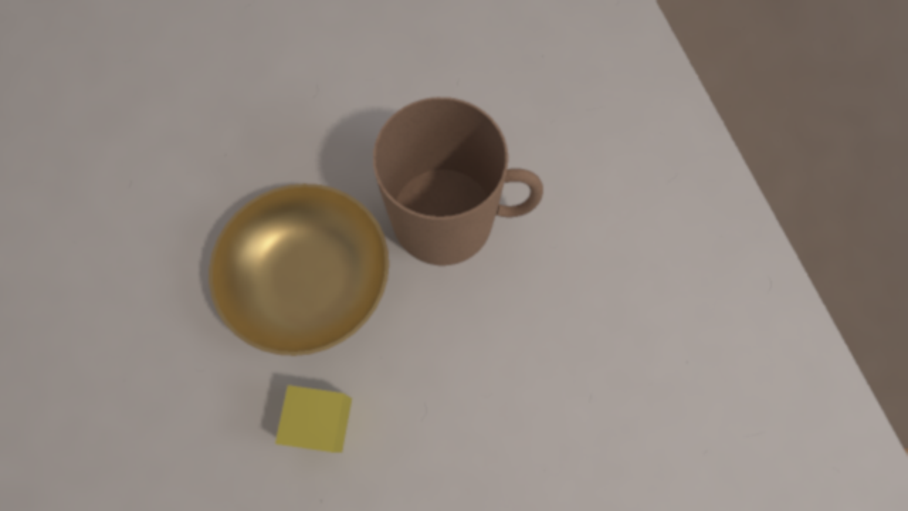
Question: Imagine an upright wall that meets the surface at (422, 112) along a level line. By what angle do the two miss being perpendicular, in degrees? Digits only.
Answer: 89

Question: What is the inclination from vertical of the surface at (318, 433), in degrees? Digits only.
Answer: 90

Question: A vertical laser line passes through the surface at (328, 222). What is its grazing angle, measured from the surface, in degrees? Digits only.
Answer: 54

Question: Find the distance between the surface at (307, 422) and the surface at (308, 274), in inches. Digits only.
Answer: 4.9

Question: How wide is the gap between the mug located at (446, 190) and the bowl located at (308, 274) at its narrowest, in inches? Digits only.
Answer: 0.4

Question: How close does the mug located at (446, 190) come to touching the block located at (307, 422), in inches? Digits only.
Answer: 4.8

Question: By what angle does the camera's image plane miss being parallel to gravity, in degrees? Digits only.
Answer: 72

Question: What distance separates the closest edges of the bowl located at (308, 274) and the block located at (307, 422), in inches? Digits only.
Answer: 0.8

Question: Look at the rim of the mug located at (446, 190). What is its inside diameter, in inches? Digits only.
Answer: 3.5

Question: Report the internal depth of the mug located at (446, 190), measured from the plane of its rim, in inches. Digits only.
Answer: 4.2

